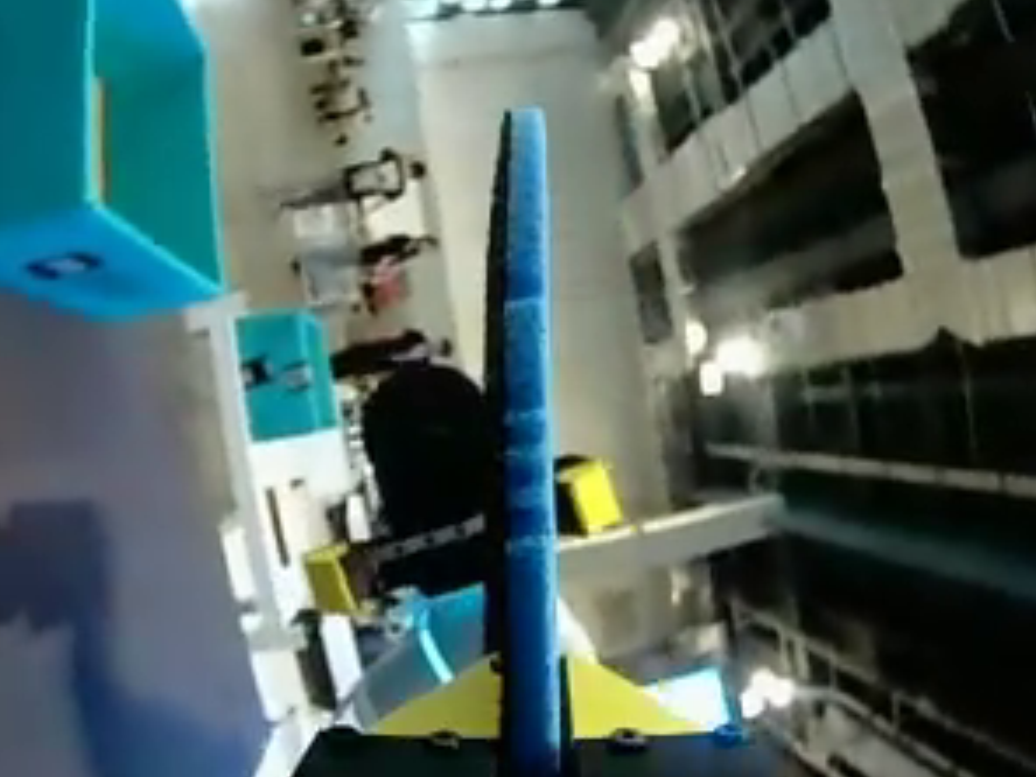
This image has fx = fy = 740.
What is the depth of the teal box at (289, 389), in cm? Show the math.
Real span ≈ 27.4 cm
Opposite edges: (279, 314), (295, 435)
Span in pixels = √((295 − 279)² + (435 − 314)²) = 122 px
Depth = focal length × real span ÷ span in pixels = 740 × 27.4 ÷ 122 = 166.2 cm
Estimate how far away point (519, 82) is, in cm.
790.9
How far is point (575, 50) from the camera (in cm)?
804.2
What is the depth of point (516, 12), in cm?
794.6
